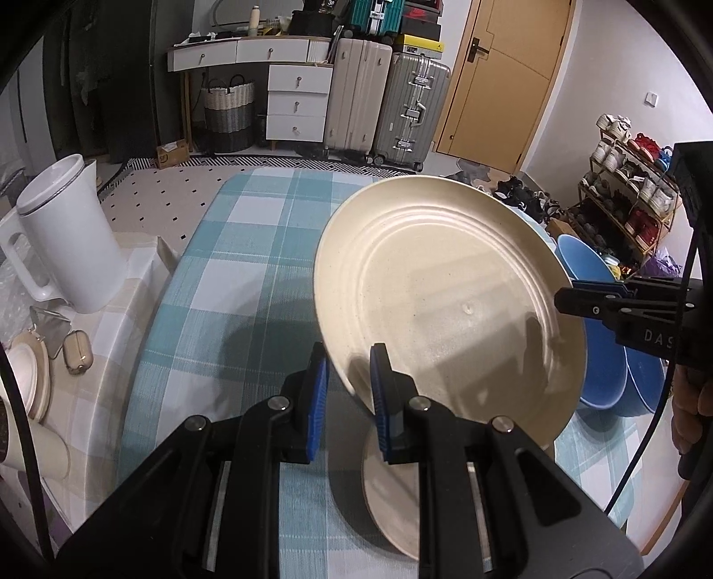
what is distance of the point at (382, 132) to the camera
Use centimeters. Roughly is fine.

174

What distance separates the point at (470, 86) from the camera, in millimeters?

1871

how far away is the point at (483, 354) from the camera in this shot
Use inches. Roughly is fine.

7

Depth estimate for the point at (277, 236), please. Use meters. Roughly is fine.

0.43

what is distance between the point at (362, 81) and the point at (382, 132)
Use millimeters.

413

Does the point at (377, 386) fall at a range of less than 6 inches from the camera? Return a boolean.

true

